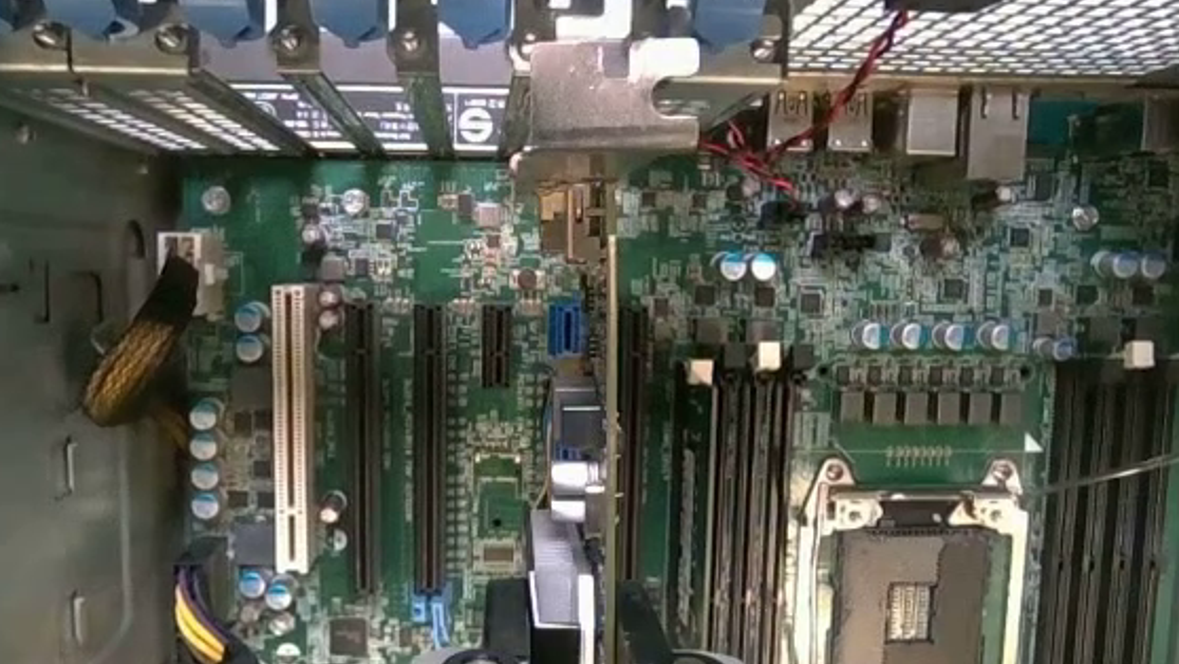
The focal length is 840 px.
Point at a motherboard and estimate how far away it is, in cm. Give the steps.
Pixel: (858, 343)
Endpoints: (191, 447), (1167, 447)
Apparent size = 1167 - 191 = 976 px
Real size ~ 30.7 cm
Depth = focal length * real size / apparent size = 840 * 30.7 / 976 = 26.4 cm
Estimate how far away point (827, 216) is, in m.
0.255
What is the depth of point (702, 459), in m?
0.256
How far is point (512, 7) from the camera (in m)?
0.135
